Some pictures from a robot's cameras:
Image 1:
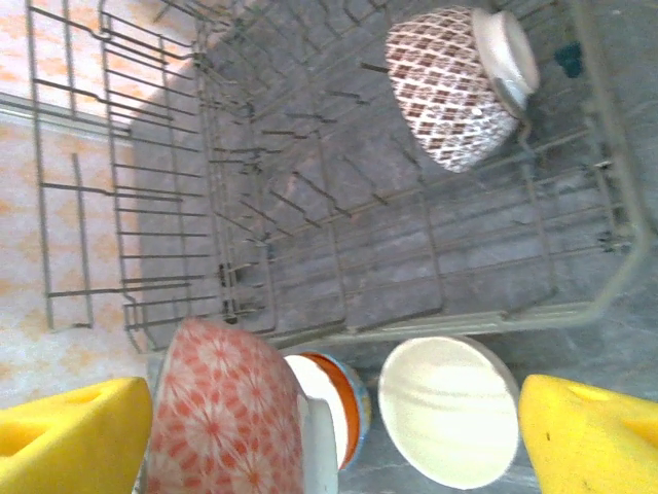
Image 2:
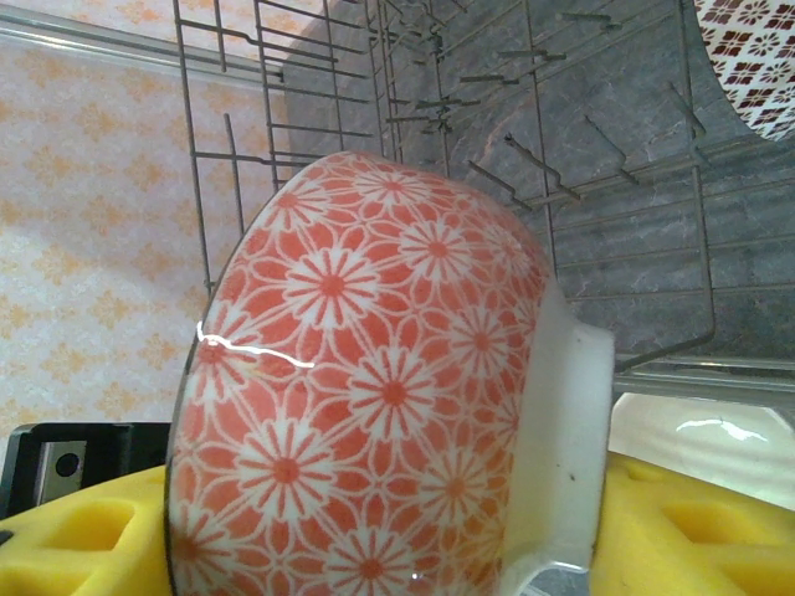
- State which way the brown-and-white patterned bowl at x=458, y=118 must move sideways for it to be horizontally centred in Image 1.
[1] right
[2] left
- [2]
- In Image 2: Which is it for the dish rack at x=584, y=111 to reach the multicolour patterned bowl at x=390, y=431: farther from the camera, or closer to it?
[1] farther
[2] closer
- [2]
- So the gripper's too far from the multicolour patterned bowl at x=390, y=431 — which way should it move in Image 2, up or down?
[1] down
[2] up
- [2]
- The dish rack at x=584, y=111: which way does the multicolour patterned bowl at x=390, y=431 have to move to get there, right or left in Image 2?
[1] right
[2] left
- [1]
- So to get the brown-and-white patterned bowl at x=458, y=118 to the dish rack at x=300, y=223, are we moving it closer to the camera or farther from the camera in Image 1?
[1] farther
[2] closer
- [1]
